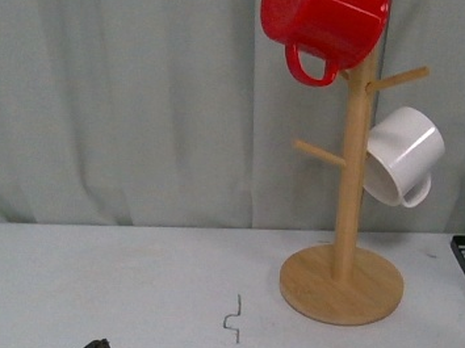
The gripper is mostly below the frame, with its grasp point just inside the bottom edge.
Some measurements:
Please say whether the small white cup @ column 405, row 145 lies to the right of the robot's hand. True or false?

True

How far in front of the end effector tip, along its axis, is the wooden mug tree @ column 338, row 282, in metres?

0.351 m

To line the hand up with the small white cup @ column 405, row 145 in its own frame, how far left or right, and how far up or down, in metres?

Right 0.113 m, then down 0.094 m

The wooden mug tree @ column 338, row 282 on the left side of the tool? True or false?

False

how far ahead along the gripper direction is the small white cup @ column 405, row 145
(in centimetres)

36.6 cm

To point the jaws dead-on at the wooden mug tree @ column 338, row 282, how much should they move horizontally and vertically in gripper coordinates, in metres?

Right 0.060 m, then down 0.233 m

